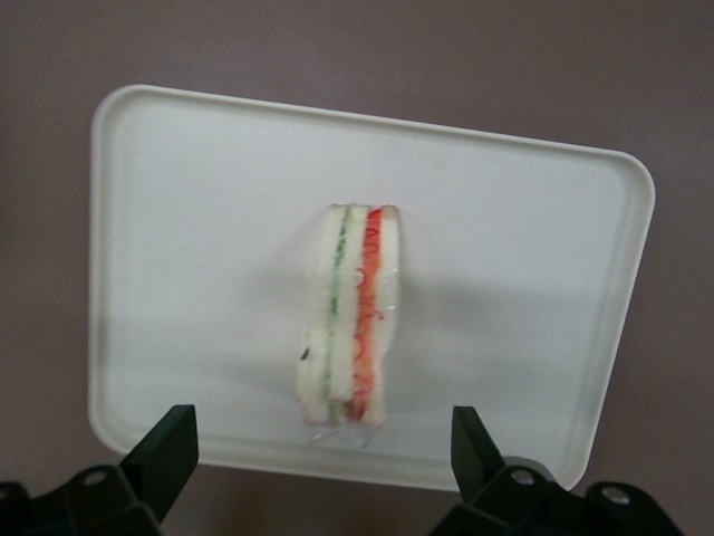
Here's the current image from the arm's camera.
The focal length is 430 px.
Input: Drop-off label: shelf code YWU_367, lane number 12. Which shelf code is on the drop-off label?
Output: YWU_367
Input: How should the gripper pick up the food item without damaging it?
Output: Grip it gently by its sides, because it looks soft and could be squashed.
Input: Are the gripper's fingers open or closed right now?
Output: The gripper is open, with a wide gap between its two fingers.
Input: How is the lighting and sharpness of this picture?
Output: The lighting is rather dim, and the picture is slightly soft but clear enough to make things out.
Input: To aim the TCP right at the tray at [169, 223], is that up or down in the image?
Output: Up
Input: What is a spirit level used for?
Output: It is used to check whether a surface is perfectly horizontal or vertical.
